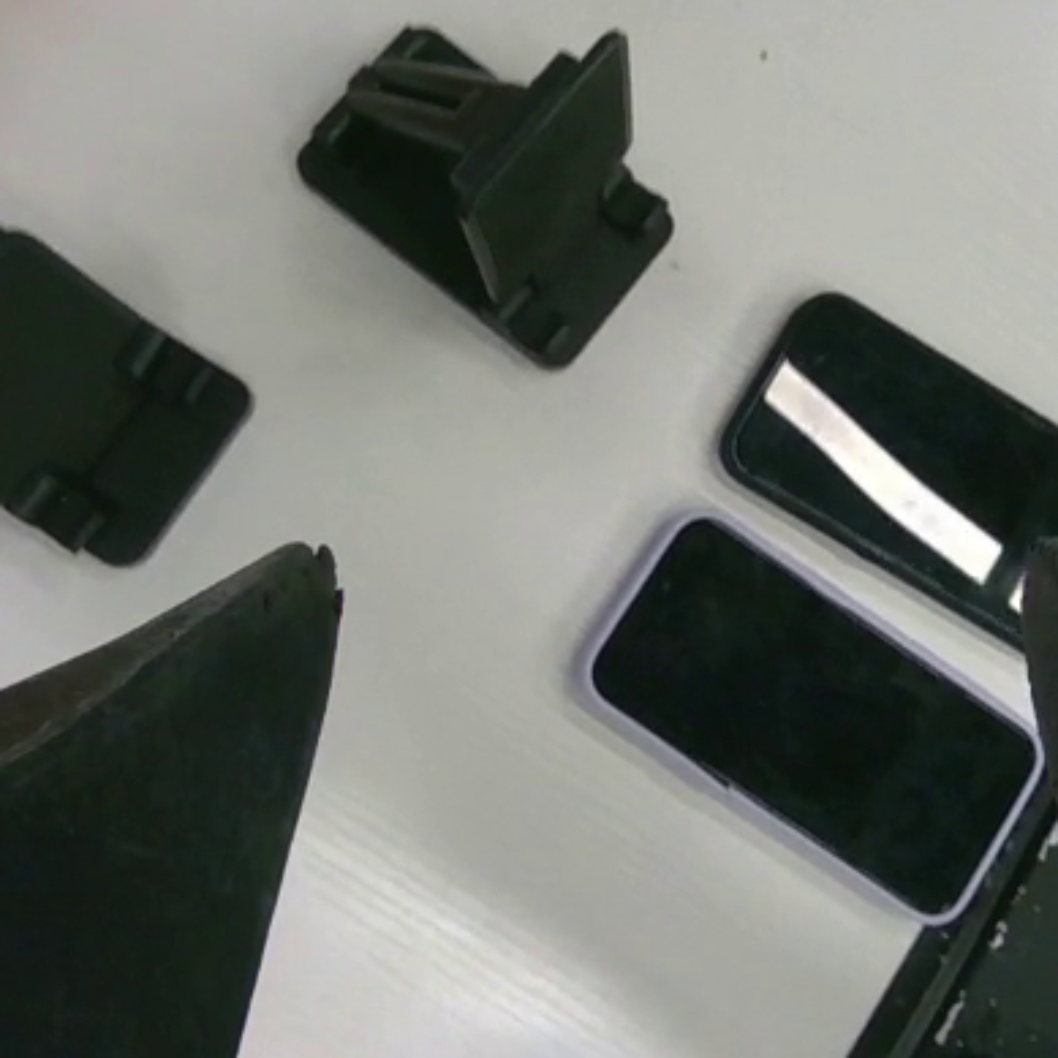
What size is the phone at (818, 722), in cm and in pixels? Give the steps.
Actual span ~ 14.9 cm
Opposite edges: (624, 594), (998, 841)
Span in pixels = sqrt((998 - 624)**2 + (841 - 594)**2) = 448 px
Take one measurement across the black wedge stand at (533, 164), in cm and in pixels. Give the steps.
Actual span ~ 10.7 cm
Opposite edges: (388, 51), (652, 256)
Span in pixels = sqrt((652 - 388)**2 + (256 - 51)**2) = 334 px
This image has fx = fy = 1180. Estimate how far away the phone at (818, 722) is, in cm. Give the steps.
Distance from the camera = focal length * actual span / span in pixels = 1180 * 14.9 / 448 = 39.2 cm
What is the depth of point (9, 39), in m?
0.385
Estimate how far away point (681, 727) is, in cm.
37.7
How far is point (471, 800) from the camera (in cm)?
37.4
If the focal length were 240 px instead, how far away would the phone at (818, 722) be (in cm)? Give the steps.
Distance from the camera = focal length * actual span / span in pixels = 240 * 14.9 / 448 = 8.0 cm
